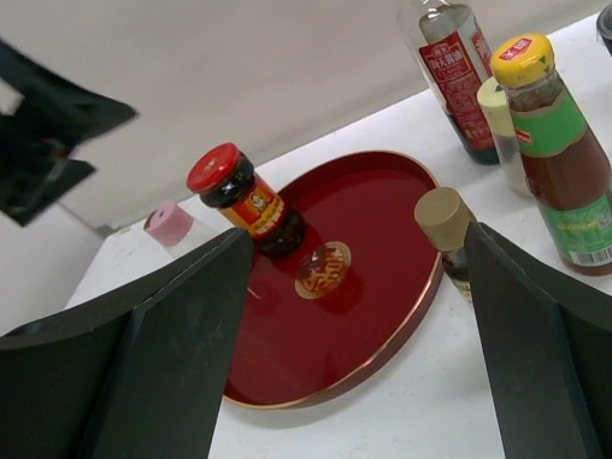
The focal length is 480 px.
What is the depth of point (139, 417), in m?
0.08
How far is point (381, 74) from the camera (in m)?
0.68
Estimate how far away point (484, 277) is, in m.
0.12
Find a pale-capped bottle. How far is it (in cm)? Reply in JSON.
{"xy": [498, 116], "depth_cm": 37.6}
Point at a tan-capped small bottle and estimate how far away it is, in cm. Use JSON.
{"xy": [441, 218], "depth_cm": 25.3}
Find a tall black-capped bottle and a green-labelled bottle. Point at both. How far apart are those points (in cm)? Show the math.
Tall black-capped bottle: pixel (437, 25), depth ~ 38.9 cm
Green-labelled bottle: pixel (564, 158), depth ~ 27.7 cm
Difference across the image ~ 12.7 cm
Depth difference = 38.9 - 27.7 = 11.2 cm
Distance = sqrt(difference across the image**2 + depth difference**2) = sqrt(12.7**2 + 11.2**2) = 16.9 cm
